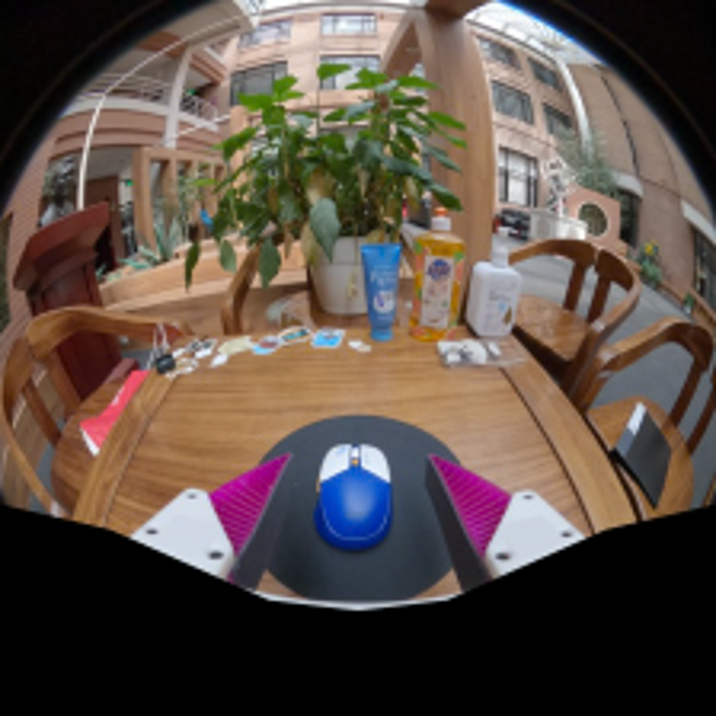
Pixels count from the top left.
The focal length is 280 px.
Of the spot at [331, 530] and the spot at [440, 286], the spot at [440, 286] is higher.
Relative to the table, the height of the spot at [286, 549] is 0 mm.
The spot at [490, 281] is 108 mm above the table.
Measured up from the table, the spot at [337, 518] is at 36 mm.
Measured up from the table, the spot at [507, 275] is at 121 mm.
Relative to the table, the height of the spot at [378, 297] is 75 mm.
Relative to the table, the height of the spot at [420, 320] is 36 mm.
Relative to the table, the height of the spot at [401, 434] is 0 mm.
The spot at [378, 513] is 35 mm above the table.
